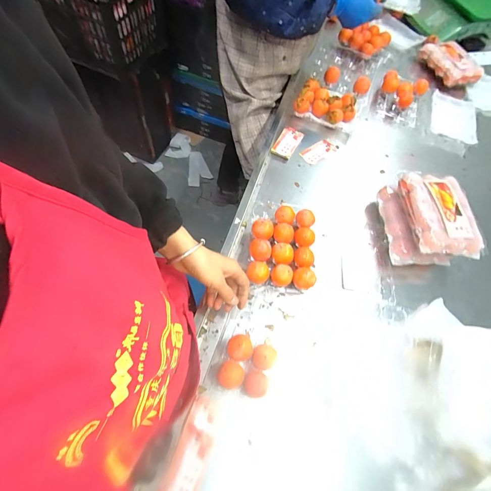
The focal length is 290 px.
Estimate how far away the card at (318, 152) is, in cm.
76.5
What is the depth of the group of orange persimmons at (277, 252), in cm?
61.2
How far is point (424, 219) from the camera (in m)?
0.584
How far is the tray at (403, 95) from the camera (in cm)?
88.5
